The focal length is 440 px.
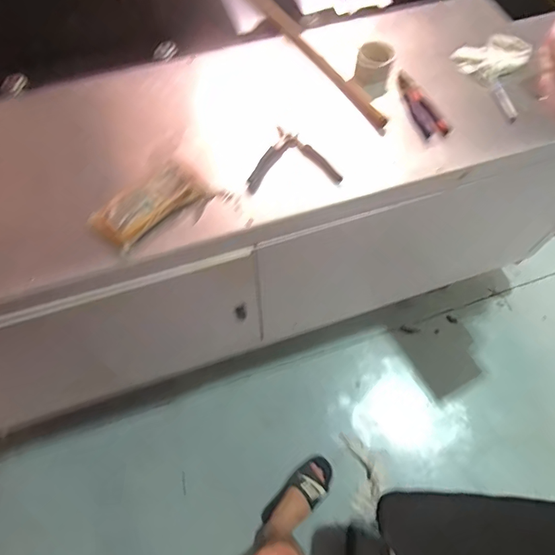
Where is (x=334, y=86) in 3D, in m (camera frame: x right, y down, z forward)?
(0.125, -0.419, 0.941)

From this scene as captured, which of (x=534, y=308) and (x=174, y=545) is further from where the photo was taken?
(x=534, y=308)

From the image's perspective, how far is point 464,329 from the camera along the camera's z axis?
158.0cm

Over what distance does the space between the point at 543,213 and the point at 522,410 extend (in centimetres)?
70.5

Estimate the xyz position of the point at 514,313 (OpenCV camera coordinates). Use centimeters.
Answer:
(85.9, 12.8, 160.2)

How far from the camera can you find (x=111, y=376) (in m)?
1.141

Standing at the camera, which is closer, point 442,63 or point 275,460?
point 442,63

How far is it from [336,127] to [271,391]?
927 millimetres

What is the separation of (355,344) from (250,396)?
15.68 inches

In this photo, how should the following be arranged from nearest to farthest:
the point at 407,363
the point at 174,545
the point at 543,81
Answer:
1. the point at 543,81
2. the point at 174,545
3. the point at 407,363

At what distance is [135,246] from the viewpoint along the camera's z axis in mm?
783

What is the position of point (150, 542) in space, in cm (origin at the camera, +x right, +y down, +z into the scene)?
(-37.8, 78.8, 133.9)

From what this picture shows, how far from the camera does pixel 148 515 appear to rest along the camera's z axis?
1.371 meters

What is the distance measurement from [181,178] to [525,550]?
1007 millimetres

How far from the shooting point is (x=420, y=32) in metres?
1.006

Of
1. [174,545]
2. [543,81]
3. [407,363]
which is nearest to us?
[543,81]

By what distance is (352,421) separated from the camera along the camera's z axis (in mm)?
1460

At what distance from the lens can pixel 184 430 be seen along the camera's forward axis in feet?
4.804

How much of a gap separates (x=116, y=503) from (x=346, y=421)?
75.9 cm

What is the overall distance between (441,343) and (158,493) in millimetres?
1054

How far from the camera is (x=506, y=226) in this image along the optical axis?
3.866 ft

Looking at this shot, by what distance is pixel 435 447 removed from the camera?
4.656 ft

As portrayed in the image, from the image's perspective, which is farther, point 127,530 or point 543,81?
point 127,530
